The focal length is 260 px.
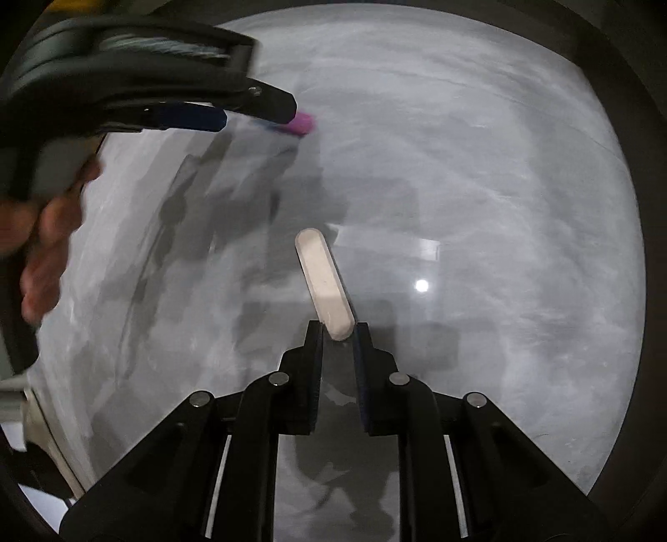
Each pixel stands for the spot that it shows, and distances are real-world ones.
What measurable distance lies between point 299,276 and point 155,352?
115mm

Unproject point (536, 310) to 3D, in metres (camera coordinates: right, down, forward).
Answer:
(0.135, 0.029, 0.129)

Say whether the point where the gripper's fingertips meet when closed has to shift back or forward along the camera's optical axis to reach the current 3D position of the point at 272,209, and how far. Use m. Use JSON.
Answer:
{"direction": "forward", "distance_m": 0.035}

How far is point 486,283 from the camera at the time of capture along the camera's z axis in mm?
139

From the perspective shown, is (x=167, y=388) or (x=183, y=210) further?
(x=183, y=210)

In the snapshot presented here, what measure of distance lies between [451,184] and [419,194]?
2.7 centimetres

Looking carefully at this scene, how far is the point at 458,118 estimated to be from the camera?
0.172 m

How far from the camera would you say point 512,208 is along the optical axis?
0.149 metres

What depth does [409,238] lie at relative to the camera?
151 millimetres

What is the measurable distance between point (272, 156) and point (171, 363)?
16.3 centimetres

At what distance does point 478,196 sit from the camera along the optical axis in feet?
0.504

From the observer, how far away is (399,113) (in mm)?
176

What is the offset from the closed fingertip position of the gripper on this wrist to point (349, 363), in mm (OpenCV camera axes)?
(8, 15, 0)

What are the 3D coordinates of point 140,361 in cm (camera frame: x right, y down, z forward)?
(-13.6, 6.7, 13.4)

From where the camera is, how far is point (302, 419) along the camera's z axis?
65mm

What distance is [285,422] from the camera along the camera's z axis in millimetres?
64

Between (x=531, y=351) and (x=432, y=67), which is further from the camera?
(x=432, y=67)

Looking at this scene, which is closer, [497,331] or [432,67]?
[497,331]

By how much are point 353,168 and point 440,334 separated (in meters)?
0.120

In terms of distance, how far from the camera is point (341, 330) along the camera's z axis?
127mm

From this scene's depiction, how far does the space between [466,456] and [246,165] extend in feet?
0.675

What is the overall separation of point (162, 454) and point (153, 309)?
0.131 meters

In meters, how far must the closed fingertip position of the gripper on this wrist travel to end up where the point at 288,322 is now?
0.031

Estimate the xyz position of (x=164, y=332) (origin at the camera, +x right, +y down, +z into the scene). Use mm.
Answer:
(-114, 45, 142)

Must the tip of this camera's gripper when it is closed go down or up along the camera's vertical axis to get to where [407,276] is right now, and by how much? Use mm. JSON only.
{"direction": "up", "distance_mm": 31}
